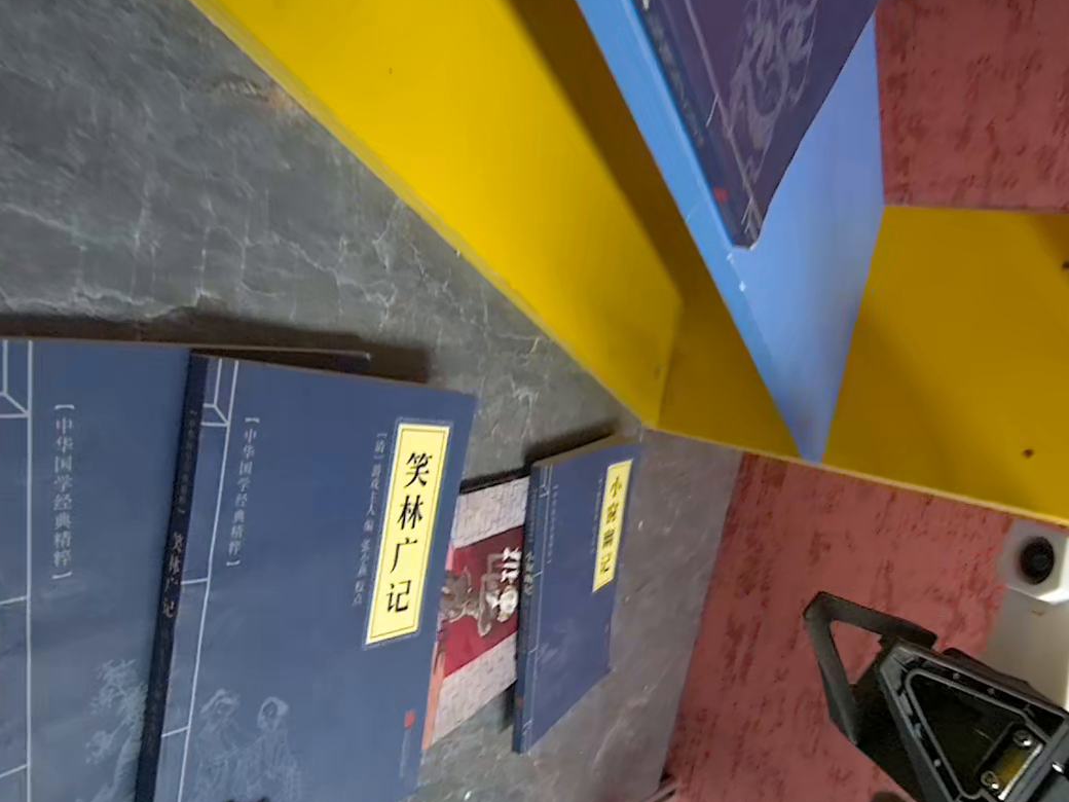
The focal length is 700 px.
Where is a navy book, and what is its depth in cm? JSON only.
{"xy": [579, 485], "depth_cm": 46.5}
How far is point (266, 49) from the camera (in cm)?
22.8
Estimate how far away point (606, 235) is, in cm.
44.4
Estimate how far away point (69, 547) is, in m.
0.204
